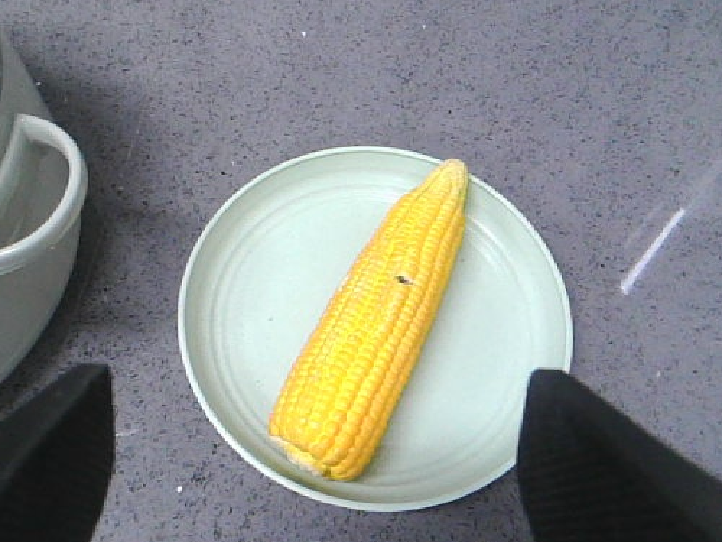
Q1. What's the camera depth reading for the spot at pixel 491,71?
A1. 0.481 m.

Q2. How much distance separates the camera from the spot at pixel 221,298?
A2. 0.373 m.

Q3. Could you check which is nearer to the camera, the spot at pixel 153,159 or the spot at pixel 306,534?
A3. The spot at pixel 306,534.

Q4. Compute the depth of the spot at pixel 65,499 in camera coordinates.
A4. 0.096 m.

